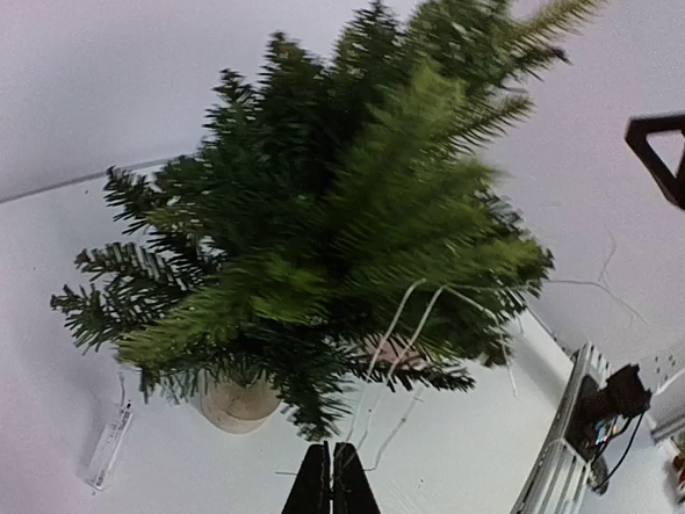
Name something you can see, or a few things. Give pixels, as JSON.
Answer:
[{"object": "thin pale wire", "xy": [420, 325]}]

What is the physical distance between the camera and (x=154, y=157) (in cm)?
56.2

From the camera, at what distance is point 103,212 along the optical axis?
1.465 feet

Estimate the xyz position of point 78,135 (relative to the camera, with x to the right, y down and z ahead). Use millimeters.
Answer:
(-351, -163, 428)

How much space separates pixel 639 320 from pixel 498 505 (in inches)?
20.24

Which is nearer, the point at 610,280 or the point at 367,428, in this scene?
the point at 367,428

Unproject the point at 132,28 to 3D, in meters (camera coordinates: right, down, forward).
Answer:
(-0.251, -0.276, 0.374)

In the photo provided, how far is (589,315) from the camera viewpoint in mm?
723

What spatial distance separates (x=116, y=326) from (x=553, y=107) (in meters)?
0.76

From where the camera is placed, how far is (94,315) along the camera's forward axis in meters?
0.19

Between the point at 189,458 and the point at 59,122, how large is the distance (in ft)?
1.40

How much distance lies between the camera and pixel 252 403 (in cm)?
33.8

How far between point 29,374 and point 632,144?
1.670 feet

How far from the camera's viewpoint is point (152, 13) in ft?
1.24

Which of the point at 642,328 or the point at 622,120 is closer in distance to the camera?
the point at 622,120

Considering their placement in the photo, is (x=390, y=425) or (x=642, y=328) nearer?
(x=390, y=425)

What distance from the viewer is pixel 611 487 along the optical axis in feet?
1.66

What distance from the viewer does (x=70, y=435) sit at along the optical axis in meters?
0.27
